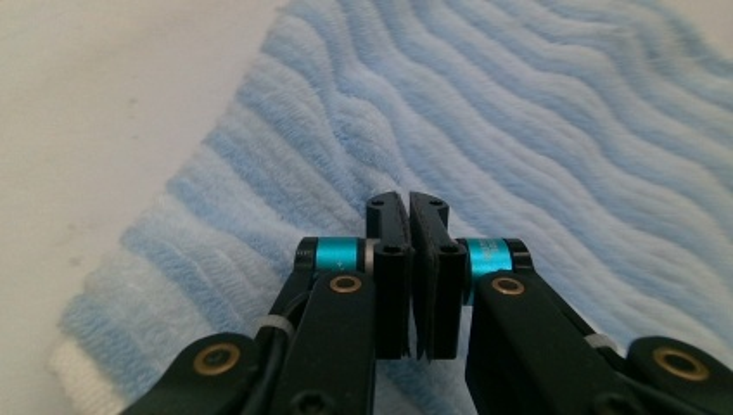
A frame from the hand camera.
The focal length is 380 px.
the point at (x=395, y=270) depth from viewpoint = 76 mm
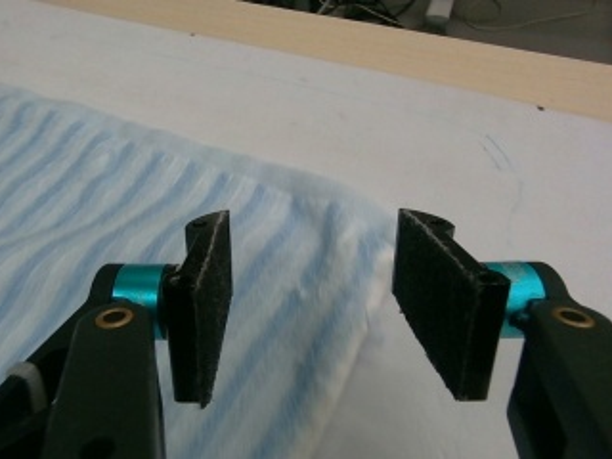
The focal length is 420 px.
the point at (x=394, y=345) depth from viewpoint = 141 mm
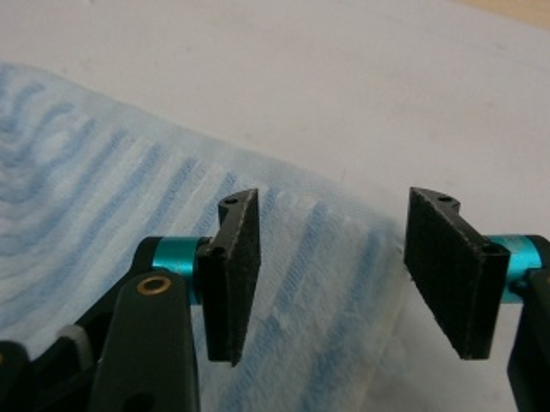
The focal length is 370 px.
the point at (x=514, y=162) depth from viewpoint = 127 mm
